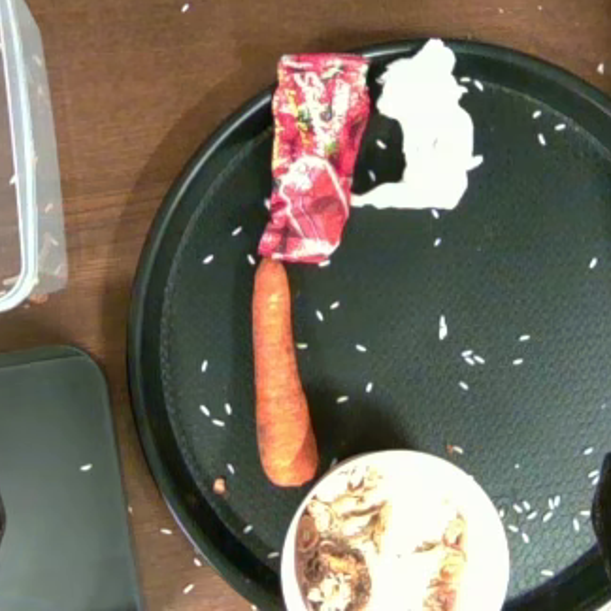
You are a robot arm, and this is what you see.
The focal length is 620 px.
<question>Does the hand's line of travel pass the red wrapper seen at (321, 100) at a distance of 2.9 centimeters or less? Yes or no?</question>
<answer>Yes.</answer>
<question>what's the forward distance to the round black tray seen at (572, 263) from the fingertips along the gripper's pointing direction
Use centimeters.</question>
<answer>27.7</answer>
<question>How far must I translate sideways so my jaws align with the round black tray seen at (572, 263), in centimeters? Use signs: + is right.</question>
<answer>16.9</answer>
<question>If we only count the gripper's forward direction, how far is the bowl seen at (408, 468) from the fingertips, in centimeters?</question>
<answer>19.1</answer>
<question>The bowl seen at (408, 468), left of the hand or right of it?</question>
<answer>right</answer>
<question>How much approach distance remains between the fingertips and the red wrapper seen at (321, 100), in centimeters?</question>
<answer>28.7</answer>
